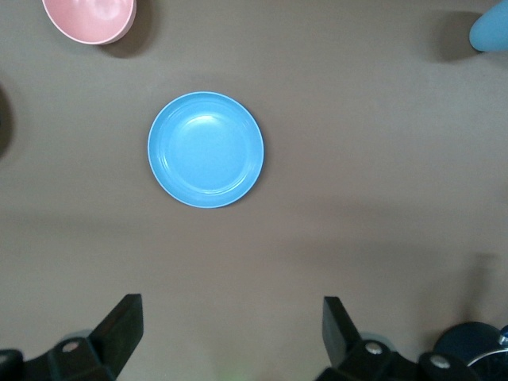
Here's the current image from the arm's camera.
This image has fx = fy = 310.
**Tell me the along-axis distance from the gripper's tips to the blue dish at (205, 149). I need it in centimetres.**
Still 39.3 cm.

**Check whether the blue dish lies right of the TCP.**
no

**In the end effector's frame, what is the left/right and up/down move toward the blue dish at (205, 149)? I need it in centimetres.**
It's 7.5 cm left and 8.9 cm up.

